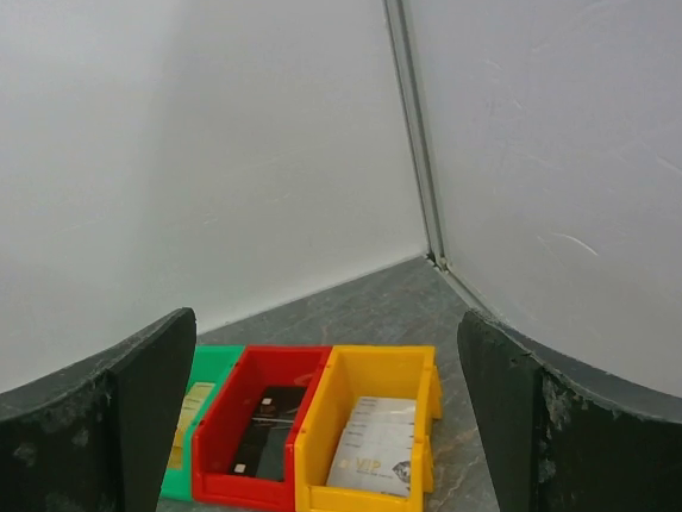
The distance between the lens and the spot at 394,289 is 75.7 cm.
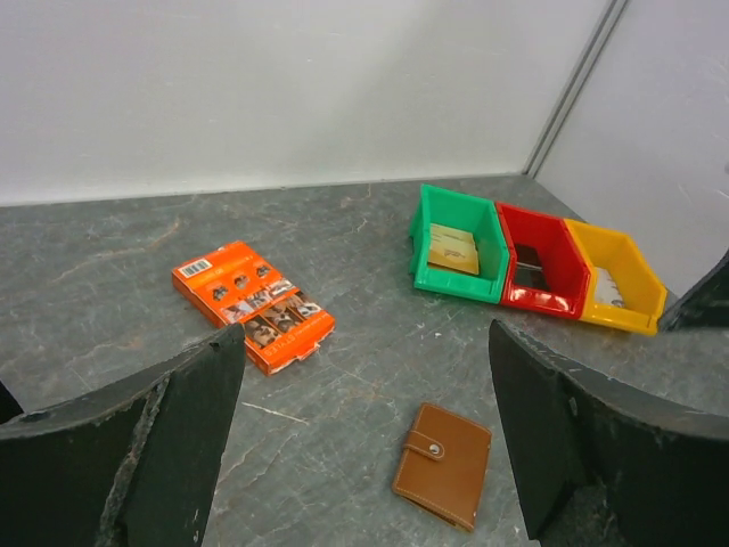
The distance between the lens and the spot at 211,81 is 60.8 cm.
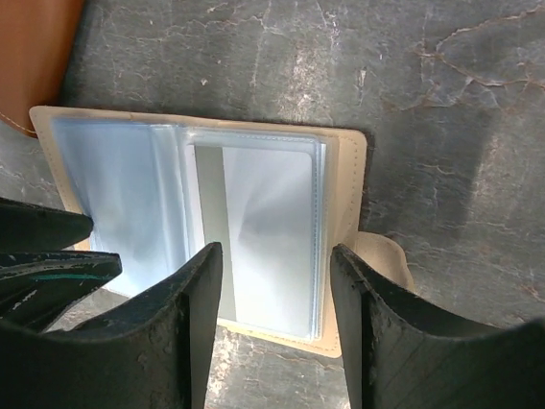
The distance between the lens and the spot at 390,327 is 7.2 cm.
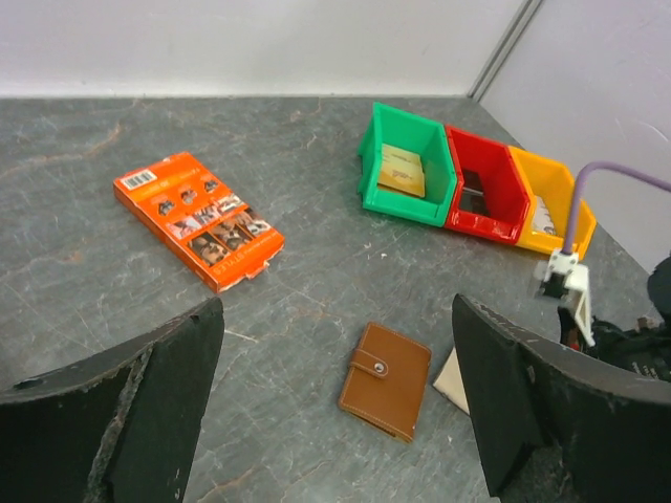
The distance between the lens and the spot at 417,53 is 81.5 cm.
